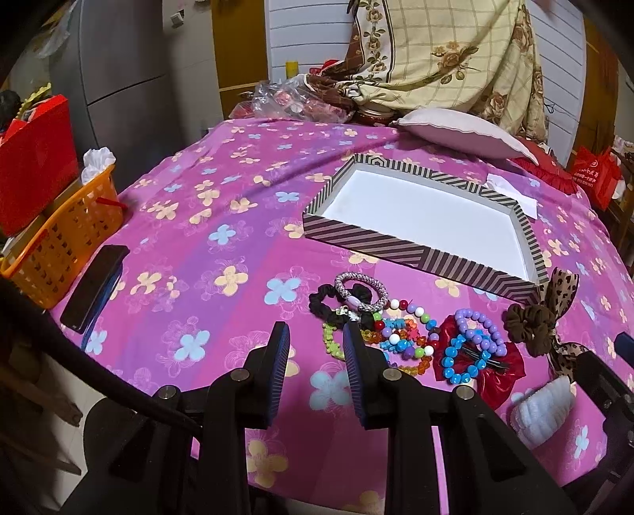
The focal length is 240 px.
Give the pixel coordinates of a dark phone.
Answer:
(94, 285)

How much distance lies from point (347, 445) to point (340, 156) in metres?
0.505

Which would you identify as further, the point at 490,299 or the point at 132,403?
the point at 490,299

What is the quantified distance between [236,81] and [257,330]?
1.456 m

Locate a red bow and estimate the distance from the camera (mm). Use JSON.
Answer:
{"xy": [503, 376], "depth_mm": 160}

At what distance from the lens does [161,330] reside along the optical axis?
0.219 metres

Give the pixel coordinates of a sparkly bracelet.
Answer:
(360, 293)

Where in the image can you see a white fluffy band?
(543, 412)

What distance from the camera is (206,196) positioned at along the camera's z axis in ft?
1.236

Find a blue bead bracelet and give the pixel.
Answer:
[459, 363]

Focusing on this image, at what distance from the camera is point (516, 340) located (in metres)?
0.191

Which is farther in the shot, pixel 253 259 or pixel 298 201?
pixel 298 201

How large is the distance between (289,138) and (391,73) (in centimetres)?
63.0

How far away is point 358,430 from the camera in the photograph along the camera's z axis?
0.520ft

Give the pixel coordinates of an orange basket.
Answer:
(59, 246)

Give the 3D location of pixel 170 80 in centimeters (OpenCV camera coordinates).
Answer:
(-97.5, -123.2, 103.7)

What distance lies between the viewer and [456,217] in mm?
346

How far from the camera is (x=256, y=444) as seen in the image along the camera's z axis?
150 mm

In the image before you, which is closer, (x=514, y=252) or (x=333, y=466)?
(x=333, y=466)

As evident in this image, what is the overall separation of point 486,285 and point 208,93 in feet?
5.613

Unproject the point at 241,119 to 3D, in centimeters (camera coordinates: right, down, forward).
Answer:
(-27.9, -53.5, 74.5)

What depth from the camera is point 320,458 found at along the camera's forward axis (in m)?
0.143

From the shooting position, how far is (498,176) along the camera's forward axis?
1.447 ft
